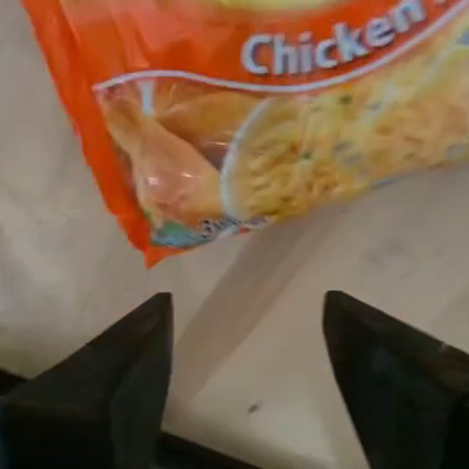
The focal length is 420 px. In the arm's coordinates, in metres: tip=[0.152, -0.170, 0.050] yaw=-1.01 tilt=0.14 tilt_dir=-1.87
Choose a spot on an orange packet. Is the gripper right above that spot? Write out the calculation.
Orange packet: at (312, 111)
Where the gripper would land: (222, 223)
Offset right in the image: about 0.019 m
Offset up in the image: about 0.046 m
Image right, in the arm's axes = (cos(yaw), sin(yaw)) = (cos(-1.01), sin(-1.01)) = (0.532, -0.847)
Image up, in the arm's axes = (-sin(yaw), cos(yaw)) = (0.847, 0.532)
Move = offset right * image right + offset up * image up = 0.019 * (0.532, -0.847) + 0.046 * (0.847, 0.532) = (0.049, 0.008) m
Target = tip + move = (0.152, -0.170) + (0.049, 0.008) = (0.201, -0.162) m
Length of the move = sqrt(0.049^2 + 0.008^2) = 0.050 m
Lined up (within 0.02 m)? 0.050 >= 0.02, so no
